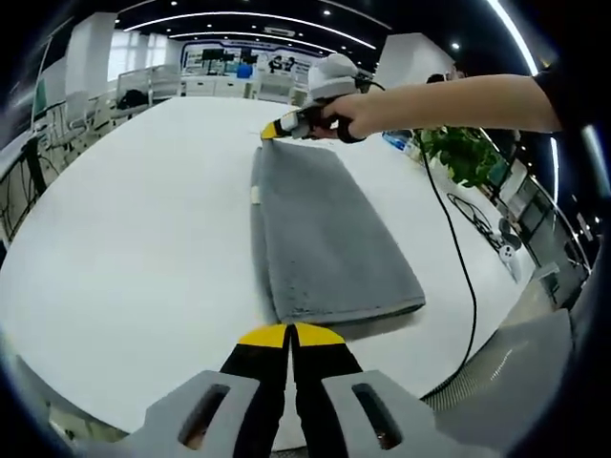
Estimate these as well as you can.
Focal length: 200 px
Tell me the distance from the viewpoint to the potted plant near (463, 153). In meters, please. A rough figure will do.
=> 0.53
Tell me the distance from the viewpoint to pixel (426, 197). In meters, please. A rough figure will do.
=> 0.48
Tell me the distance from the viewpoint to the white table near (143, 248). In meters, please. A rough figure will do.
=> 0.17
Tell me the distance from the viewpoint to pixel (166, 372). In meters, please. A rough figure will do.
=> 0.10
